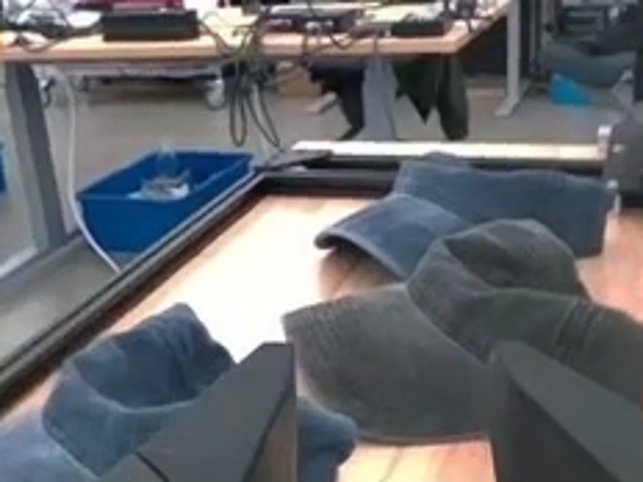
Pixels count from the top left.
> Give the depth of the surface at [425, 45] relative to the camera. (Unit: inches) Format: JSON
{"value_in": 81.2}
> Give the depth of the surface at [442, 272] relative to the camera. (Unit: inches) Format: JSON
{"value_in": 19.8}
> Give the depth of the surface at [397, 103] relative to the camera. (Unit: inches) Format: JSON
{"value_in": 105.9}
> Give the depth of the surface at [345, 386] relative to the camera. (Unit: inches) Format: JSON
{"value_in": 18.5}
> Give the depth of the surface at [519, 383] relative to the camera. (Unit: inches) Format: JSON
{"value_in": 3.6}
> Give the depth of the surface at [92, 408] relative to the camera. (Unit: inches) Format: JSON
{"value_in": 15.7}
